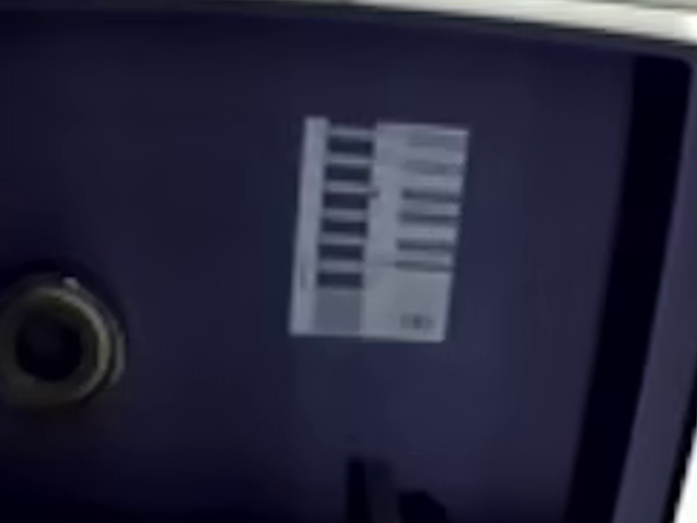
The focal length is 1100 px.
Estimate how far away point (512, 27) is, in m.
0.201
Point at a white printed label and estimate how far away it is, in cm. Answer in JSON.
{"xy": [381, 172], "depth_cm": 23.7}
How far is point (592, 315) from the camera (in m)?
0.249
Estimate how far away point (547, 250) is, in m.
0.243
